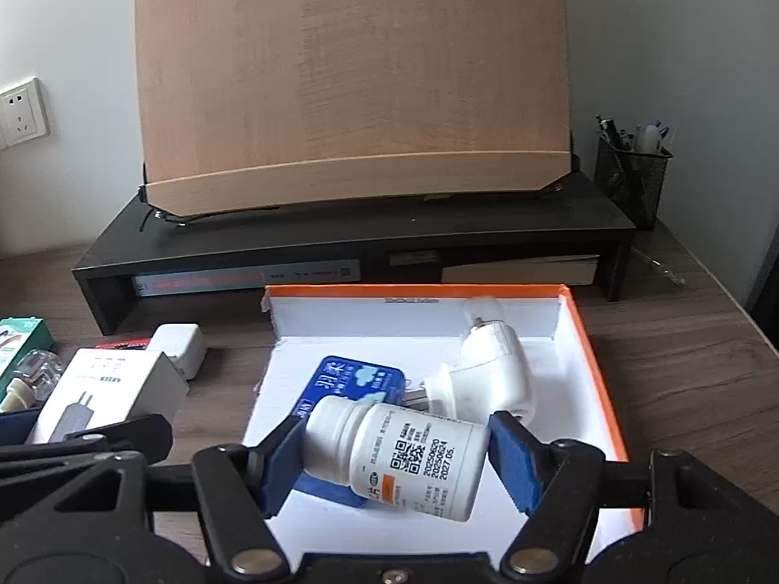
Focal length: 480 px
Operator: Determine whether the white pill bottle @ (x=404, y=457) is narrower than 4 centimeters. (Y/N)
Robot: Y
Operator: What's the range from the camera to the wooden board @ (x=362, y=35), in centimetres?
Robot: 35
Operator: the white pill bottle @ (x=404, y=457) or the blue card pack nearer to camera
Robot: white pill bottle
